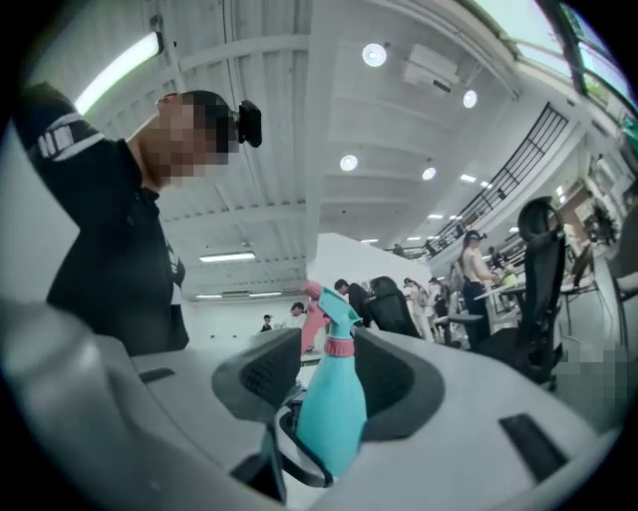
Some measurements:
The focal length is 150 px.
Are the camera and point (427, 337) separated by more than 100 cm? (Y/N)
Y
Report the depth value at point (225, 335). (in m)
Roughly 4.045 m.
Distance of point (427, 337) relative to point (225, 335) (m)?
My estimate is 5.426 m.
